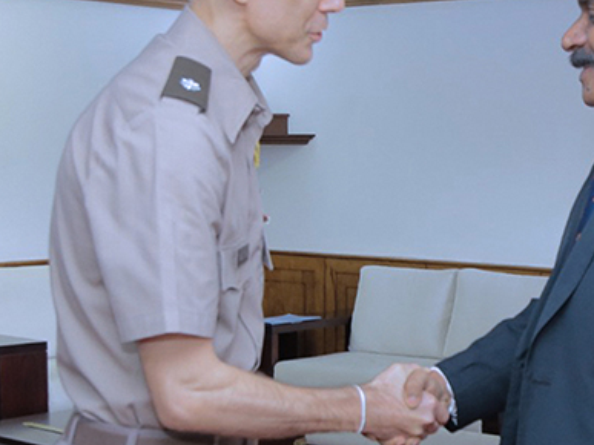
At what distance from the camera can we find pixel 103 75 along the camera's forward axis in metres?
8.07

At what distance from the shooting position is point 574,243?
1.81 meters

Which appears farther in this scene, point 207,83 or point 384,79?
point 384,79

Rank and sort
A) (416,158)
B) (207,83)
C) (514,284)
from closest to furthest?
(207,83) < (514,284) < (416,158)

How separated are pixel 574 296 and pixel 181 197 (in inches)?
21.0

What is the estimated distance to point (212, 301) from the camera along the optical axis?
1676 mm

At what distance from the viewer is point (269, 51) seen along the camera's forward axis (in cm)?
189

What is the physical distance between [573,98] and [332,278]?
203 centimetres

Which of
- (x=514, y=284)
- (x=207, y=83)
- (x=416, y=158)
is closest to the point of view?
(x=207, y=83)

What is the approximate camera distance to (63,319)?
1.81 metres

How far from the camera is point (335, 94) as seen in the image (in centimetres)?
848

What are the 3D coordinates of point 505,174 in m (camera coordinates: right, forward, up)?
(1.22, 7.63, 0.28)

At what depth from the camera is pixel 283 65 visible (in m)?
8.74

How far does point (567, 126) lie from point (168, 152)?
19.5 ft

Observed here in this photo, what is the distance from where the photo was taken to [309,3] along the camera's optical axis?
1.86 meters

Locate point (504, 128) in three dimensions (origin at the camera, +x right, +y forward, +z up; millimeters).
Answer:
(1207, 7639, 552)

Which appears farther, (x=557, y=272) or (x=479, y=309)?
(x=479, y=309)

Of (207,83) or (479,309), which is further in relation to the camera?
(479,309)

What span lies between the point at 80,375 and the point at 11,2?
241 inches

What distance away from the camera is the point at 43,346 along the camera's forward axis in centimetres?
610

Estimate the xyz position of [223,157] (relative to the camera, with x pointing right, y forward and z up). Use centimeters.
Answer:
(-9, 172, 8)

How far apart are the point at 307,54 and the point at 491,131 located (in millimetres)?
5889

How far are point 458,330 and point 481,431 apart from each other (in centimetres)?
82
